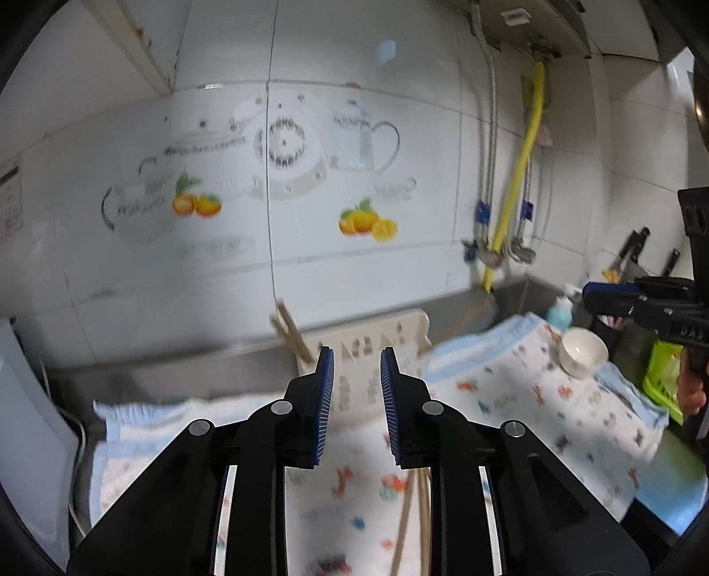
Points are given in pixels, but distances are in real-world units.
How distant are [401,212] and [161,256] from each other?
14.05 inches

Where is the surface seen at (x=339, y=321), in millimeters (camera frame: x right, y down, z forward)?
(-29, 55, 444)

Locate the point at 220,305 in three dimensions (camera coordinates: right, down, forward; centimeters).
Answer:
(-19.0, 2.5, 34.5)

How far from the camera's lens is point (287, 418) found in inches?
2.86

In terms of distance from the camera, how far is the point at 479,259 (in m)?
0.546

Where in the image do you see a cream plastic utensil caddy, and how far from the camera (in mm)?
(377, 341), 393 mm

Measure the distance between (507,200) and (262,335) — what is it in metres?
0.517

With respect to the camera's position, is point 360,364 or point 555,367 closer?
point 360,364

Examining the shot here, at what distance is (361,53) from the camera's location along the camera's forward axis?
285mm

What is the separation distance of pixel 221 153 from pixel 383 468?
17.67 inches

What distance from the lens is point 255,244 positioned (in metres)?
0.339

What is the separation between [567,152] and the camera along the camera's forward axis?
1.482 feet

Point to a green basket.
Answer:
(665, 377)

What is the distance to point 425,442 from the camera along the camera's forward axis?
0.215ft

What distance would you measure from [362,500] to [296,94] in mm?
513

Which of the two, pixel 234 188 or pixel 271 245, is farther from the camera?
pixel 271 245

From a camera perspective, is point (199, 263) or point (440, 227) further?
point (440, 227)

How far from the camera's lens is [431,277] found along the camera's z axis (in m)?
0.501

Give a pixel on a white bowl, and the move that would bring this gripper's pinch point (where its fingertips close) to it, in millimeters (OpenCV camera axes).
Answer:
(582, 352), offset (515, 116, 324)

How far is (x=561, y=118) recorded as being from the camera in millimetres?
427
